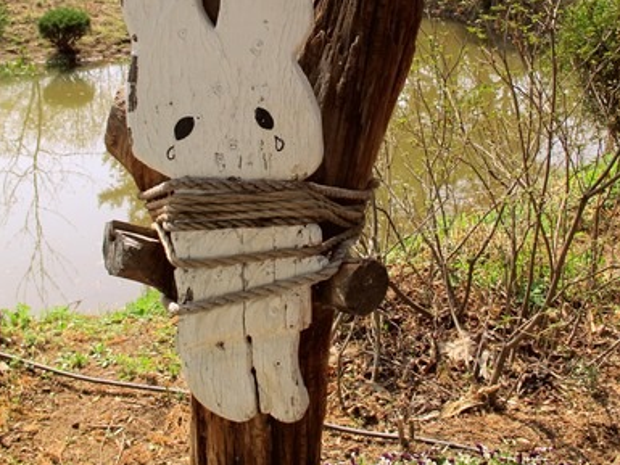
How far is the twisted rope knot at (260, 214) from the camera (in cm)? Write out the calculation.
Opposite edges: (157, 236), (375, 189)
Physical span: about 36.5 cm
Span in pixels = sqrt((375 - 157)^2 + (236 - 189)^2) = 223 px
Focal length: about 800 px
Distance from the camera = focal length * physical span / span in pixels = 800 * 36.5 / 223 = 130.9 cm
